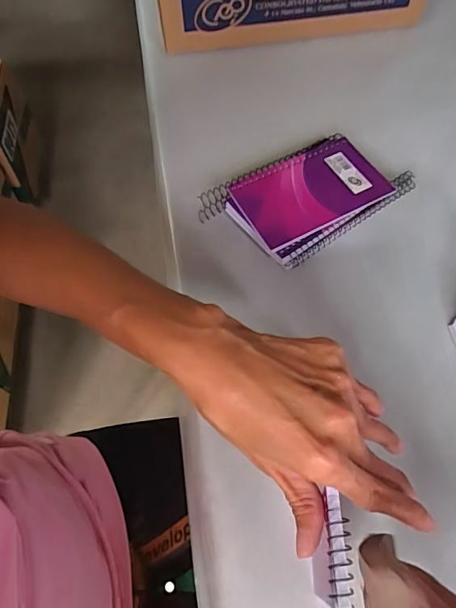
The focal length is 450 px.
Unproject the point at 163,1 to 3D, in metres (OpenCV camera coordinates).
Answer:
(-0.068, -0.320, 0.481)

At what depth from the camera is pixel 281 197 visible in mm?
406

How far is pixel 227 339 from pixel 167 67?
0.443 meters

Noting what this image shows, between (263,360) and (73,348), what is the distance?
1.114 m

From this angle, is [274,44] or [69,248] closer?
[69,248]

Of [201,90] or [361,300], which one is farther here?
[201,90]

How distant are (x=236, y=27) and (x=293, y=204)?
0.884 feet

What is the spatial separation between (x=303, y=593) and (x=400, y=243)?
29.4 cm

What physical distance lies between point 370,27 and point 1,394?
1025mm

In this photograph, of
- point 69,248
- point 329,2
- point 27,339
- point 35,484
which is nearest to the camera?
point 69,248

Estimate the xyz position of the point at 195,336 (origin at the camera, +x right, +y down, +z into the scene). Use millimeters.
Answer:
(-18, 18, 243)

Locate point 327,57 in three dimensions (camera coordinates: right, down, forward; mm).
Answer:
(127, -317, 585)

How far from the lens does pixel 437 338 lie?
1.267 feet

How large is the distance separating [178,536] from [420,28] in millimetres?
649

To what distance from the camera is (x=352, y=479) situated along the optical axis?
22.8 centimetres

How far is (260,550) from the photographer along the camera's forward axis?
11.75 inches

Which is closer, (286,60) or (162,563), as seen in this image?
(162,563)

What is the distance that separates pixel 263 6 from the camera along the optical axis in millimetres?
513

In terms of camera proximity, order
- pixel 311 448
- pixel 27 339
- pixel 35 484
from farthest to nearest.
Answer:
1. pixel 27 339
2. pixel 35 484
3. pixel 311 448

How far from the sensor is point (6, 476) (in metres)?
0.359

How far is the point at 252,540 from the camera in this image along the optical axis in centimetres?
30.2

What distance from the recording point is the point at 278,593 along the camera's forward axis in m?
0.286

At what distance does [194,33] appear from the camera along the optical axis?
520 millimetres
